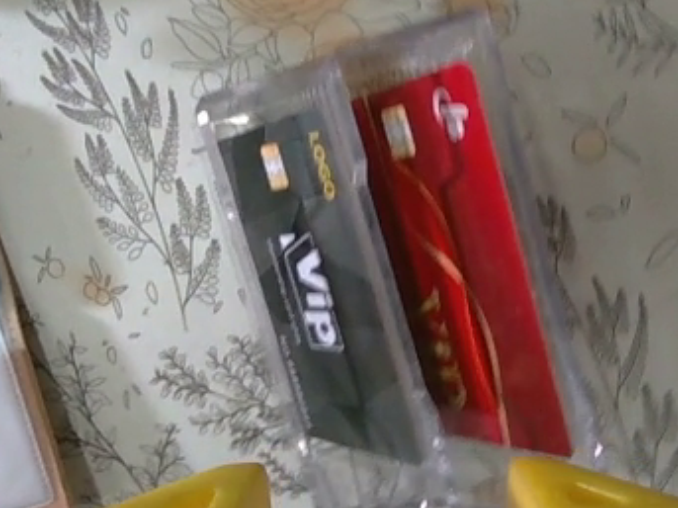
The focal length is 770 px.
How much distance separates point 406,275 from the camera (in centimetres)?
17.9

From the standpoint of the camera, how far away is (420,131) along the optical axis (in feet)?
0.534

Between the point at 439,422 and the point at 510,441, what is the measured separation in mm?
19

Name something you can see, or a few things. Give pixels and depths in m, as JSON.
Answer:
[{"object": "black card", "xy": [301, 283], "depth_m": 0.192}, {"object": "red card", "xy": [463, 273], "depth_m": 0.166}]

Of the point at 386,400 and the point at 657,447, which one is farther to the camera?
the point at 657,447

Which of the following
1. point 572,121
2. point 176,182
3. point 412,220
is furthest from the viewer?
point 176,182

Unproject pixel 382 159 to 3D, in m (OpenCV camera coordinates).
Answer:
(0.010, -0.022, 0.174)

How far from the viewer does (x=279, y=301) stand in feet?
0.666

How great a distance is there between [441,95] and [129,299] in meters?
0.123

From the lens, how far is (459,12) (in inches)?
7.98

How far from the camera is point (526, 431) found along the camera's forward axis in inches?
6.68

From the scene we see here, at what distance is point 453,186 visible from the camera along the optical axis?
16.0 centimetres

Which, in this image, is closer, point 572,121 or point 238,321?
point 572,121

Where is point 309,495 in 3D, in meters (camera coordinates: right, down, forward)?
(-0.009, 0.072, 0.236)

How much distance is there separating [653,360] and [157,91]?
15.9 cm

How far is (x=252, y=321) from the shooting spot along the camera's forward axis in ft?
0.750

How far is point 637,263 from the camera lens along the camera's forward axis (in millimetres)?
208

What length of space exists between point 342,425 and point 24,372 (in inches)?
3.88
